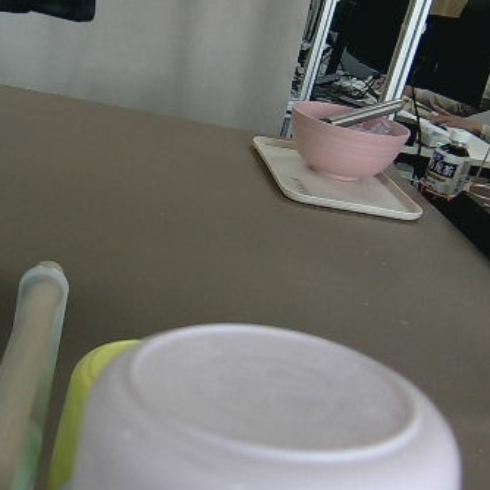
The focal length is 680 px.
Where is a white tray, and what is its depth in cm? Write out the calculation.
Pixel: (377, 194)
Endpoints: (264, 160), (419, 215)
Span in the image = sqrt((419 - 264)**2 + (215 - 160)**2) = 164 px
Real span ~ 26.3 cm
Distance from the camera = focal length * real span / span in the image = 680 * 26.3 / 164 = 109.0 cm
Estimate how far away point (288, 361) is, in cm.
9.7
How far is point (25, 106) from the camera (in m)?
1.186
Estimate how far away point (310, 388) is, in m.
0.093
